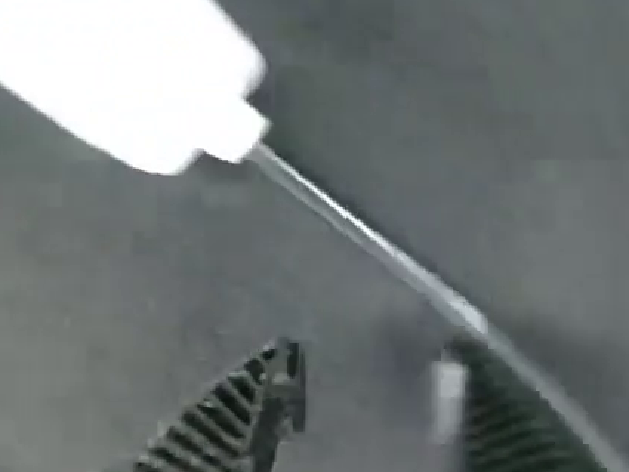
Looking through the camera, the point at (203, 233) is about 0.158 m away.
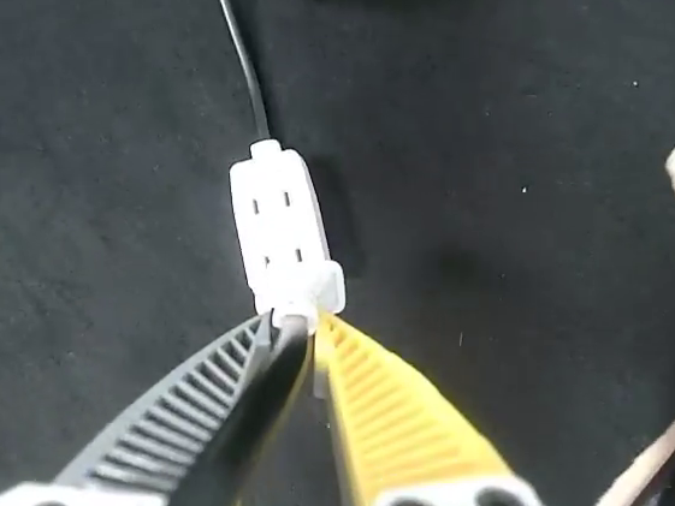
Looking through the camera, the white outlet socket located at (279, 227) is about 0.160 m away.
